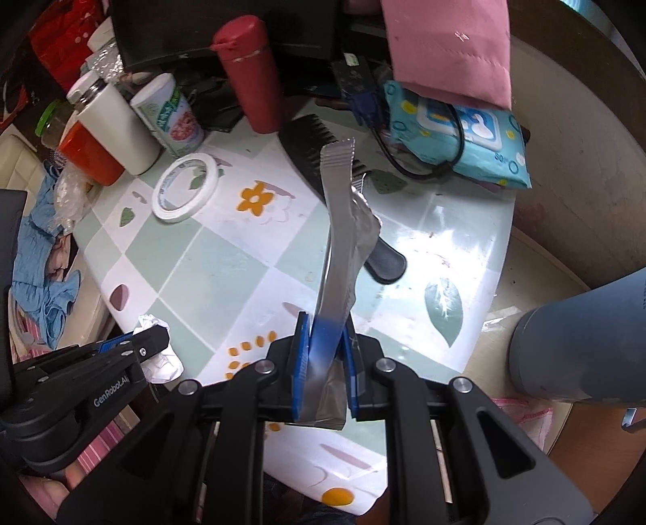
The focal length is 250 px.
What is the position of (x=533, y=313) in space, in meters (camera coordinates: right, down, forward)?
(0.319, 0.084, 0.274)

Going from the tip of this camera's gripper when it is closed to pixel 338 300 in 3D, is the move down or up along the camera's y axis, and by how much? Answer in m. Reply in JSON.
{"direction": "up", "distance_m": 0.020}

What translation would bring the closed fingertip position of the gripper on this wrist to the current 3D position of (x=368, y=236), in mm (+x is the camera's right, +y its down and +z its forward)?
(17, -46, -26)

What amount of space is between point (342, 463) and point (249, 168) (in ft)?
1.051

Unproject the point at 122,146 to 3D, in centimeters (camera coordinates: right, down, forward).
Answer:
(-29.2, -16.2, 24.5)

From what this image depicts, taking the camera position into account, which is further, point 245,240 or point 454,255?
point 245,240

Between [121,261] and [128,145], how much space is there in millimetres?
169

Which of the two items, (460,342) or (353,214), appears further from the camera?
(460,342)

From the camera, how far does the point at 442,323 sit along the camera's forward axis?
0.637ft

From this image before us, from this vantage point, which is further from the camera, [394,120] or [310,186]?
[310,186]

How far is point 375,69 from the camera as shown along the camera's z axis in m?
0.221

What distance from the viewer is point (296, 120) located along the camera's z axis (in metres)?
0.288

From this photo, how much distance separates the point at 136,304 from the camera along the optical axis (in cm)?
22.9

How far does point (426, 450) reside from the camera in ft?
0.131

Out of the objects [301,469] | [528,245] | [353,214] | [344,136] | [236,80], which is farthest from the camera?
[528,245]

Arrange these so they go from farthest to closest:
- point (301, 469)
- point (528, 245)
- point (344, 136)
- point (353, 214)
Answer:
1. point (528, 245)
2. point (344, 136)
3. point (301, 469)
4. point (353, 214)

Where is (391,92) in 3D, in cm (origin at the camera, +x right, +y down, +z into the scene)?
(7.7, -18.8, 23.0)

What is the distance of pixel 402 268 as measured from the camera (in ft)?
0.691

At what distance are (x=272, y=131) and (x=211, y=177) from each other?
10.0 cm

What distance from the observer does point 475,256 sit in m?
0.210

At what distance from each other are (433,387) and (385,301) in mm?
140

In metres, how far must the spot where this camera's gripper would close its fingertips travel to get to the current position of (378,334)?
0.086

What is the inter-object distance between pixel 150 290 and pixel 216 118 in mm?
264

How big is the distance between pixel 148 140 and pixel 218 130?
4.66 inches

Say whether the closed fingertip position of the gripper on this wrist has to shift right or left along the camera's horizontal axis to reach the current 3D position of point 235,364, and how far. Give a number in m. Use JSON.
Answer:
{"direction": "left", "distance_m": 0.080}

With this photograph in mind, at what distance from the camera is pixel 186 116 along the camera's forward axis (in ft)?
0.846

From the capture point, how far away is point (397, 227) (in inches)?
9.06
